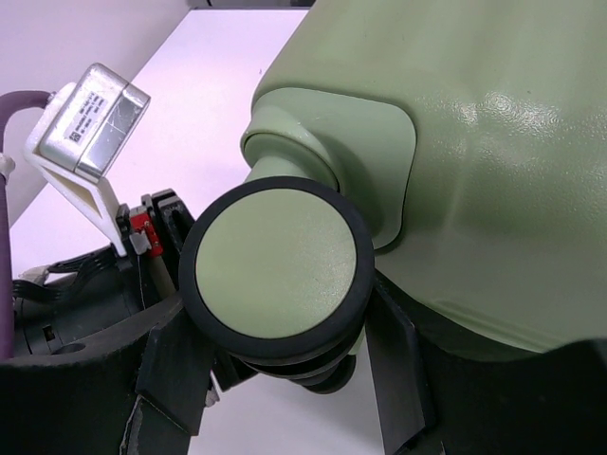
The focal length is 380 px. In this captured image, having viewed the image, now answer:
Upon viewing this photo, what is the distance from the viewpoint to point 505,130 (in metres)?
0.101

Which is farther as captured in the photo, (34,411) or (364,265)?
(364,265)

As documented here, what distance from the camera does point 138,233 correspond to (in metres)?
0.161

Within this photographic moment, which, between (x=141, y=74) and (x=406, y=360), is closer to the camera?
(x=406, y=360)

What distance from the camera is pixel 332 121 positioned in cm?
12.1

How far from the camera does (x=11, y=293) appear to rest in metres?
0.152

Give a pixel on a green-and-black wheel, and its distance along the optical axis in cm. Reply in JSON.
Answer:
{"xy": [276, 270], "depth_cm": 10.1}

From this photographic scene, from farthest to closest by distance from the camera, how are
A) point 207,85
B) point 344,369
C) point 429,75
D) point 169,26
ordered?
point 169,26 → point 207,85 → point 344,369 → point 429,75

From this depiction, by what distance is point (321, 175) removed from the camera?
0.436 ft

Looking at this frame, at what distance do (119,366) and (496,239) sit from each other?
109 mm

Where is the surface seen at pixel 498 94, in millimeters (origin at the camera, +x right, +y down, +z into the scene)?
(54, -38, 103)

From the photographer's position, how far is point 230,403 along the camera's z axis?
0.319 metres

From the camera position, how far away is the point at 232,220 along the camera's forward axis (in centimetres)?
11.0

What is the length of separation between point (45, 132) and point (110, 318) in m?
0.082

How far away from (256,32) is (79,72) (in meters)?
0.290

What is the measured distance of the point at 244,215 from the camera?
11.0cm

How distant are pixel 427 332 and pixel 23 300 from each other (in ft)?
0.565

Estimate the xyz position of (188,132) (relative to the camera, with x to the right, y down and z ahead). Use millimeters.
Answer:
(-164, -137, 522)
